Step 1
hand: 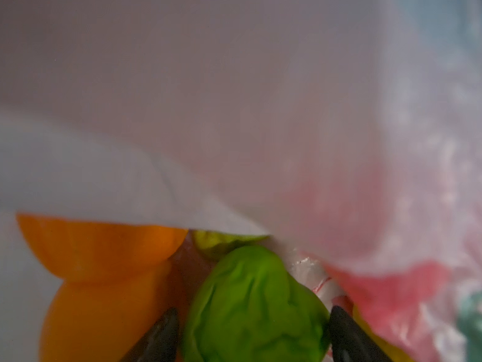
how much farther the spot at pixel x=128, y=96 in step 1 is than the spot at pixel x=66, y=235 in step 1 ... 9 cm
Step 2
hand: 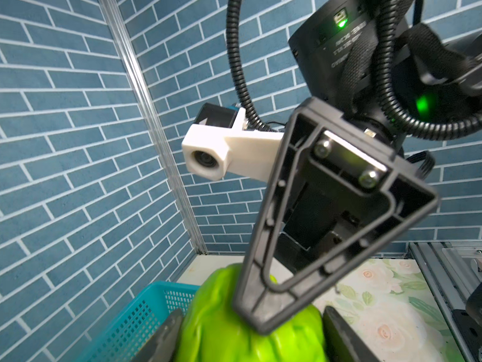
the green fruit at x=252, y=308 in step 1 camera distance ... 8 cm
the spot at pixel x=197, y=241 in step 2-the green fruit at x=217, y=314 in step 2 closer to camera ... the green fruit at x=217, y=314 in step 2
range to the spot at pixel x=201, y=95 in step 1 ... 17 cm
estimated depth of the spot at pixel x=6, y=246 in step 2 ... 40 cm
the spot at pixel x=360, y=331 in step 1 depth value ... 7 cm
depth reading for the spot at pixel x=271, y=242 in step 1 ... 14 cm
